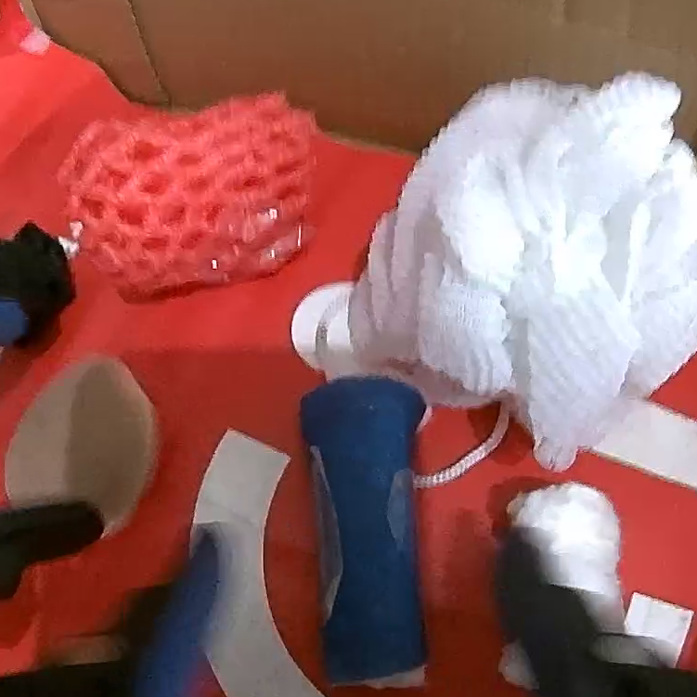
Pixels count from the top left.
### How wide is the blue roll where the fingers would close on it? A rough figure will do.
Around 0.02 m, I'd say.

### What depth would a depth sensor at the camera report for the blue roll? A rough figure will do.
Maybe 0.13 m.

